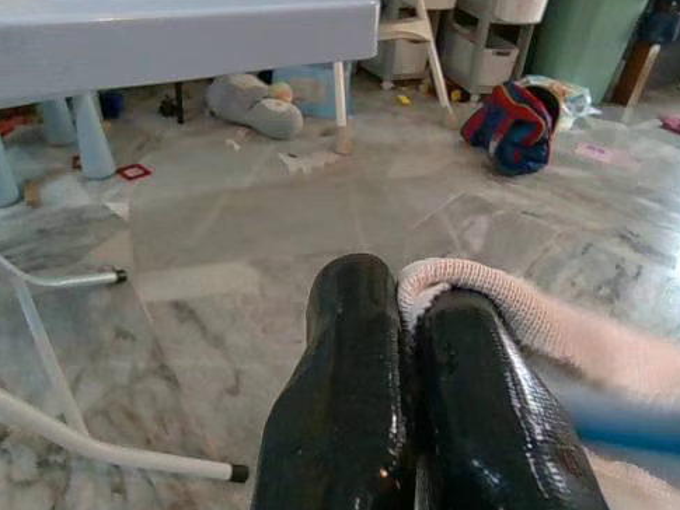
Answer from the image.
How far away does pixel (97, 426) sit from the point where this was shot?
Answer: 98.1 cm
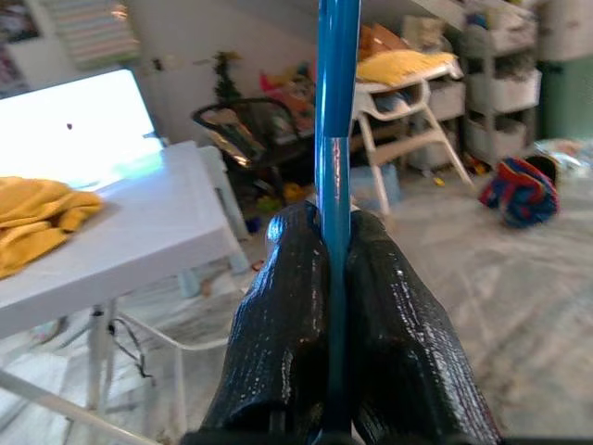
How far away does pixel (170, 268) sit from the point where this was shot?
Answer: 48.3 cm
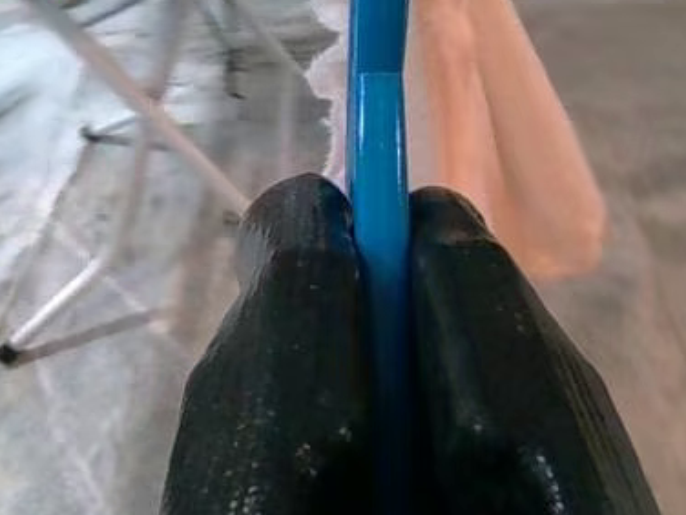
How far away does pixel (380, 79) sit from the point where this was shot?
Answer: 9.6 cm
